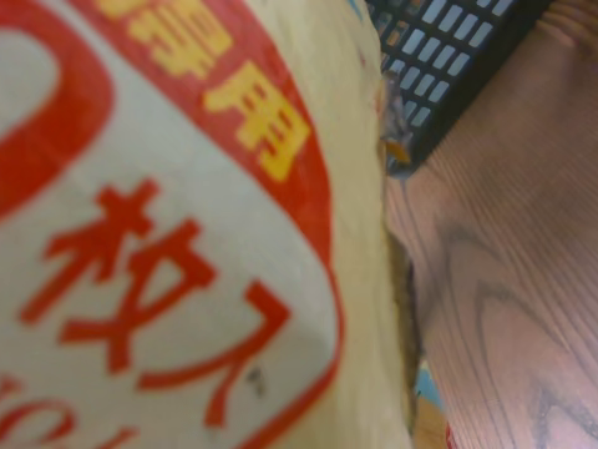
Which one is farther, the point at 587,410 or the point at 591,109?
the point at 591,109

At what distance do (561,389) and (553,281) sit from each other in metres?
0.085

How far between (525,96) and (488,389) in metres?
0.301

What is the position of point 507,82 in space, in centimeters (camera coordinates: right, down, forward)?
(23.6, -16.1, 48.4)

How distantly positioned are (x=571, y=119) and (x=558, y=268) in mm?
142

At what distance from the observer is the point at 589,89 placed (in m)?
0.388

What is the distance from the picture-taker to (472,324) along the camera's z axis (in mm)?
418

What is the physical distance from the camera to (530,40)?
1.554 feet

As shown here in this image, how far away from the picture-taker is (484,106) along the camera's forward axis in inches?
19.97

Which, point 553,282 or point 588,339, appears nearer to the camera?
point 588,339

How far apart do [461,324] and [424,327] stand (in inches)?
2.12

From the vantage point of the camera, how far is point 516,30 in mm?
477

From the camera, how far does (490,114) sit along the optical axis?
0.494 m

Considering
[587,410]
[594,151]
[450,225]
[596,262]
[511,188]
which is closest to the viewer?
[587,410]

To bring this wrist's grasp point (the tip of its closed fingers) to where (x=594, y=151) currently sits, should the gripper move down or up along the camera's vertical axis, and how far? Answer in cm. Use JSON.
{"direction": "up", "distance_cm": 9.6}

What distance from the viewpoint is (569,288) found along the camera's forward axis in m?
0.344

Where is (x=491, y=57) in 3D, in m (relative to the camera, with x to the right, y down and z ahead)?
(0.223, -0.195, 0.495)

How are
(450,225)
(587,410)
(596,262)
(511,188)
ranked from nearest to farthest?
(587,410), (596,262), (511,188), (450,225)

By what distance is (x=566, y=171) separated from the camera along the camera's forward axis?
0.381 metres

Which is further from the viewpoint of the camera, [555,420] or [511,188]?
[511,188]

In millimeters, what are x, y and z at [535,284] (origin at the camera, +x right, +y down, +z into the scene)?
(203, 52, 372)

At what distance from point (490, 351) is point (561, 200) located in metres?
0.148

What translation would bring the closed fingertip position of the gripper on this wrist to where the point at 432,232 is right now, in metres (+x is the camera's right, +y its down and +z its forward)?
(0.173, -0.024, 0.423)

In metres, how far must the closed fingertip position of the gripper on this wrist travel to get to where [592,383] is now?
0.314

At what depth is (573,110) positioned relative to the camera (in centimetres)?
39.5

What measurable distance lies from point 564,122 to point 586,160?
0.165ft
